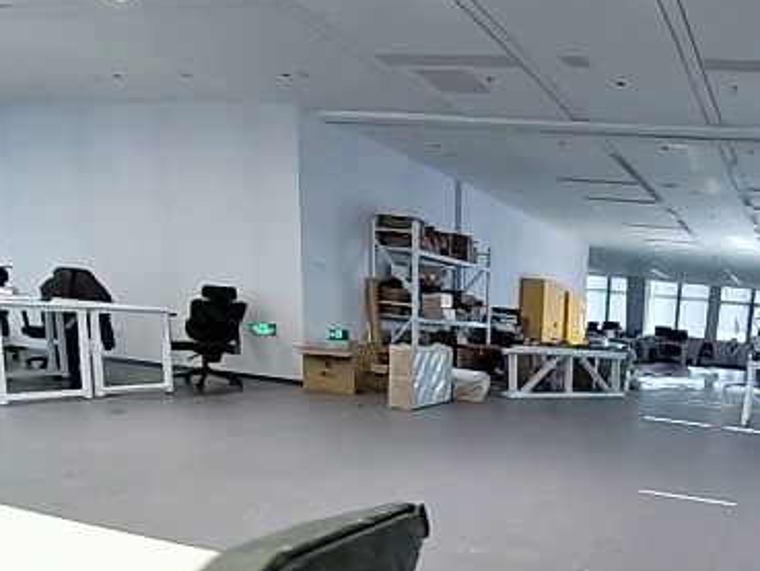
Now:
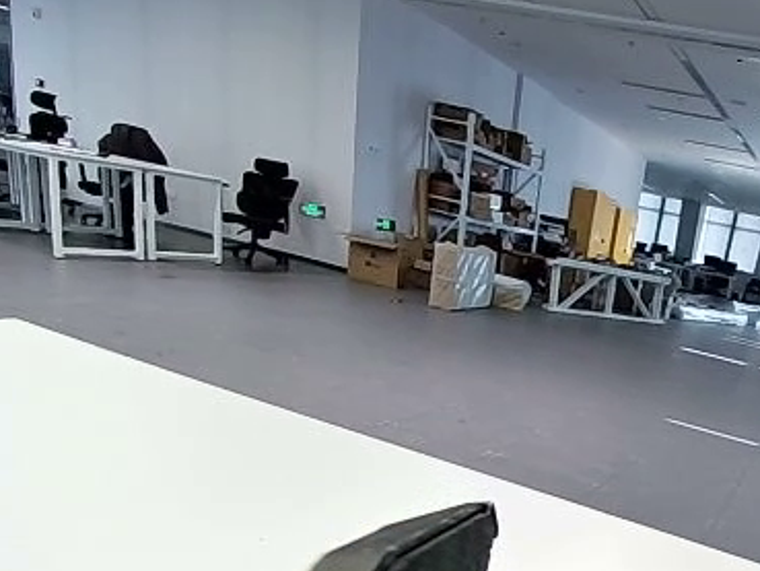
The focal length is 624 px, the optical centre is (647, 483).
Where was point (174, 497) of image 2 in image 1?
out of view
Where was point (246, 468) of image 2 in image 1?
out of view
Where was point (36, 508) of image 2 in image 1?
out of view
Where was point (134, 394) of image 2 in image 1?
[72, 564]
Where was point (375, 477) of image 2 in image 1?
out of view
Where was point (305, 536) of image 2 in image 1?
out of view
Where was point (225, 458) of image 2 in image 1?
out of view
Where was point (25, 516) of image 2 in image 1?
out of view
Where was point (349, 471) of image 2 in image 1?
out of view
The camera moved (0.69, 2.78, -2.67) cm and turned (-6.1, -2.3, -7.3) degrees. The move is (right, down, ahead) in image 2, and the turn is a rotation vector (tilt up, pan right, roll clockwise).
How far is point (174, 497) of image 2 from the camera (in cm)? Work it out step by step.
Match in image 1: out of view, so can't triangulate
Depth by eye ≈ 37.5 cm
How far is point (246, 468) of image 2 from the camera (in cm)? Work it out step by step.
Match in image 1: out of view, so can't triangulate
Depth by eye ≈ 42.7 cm
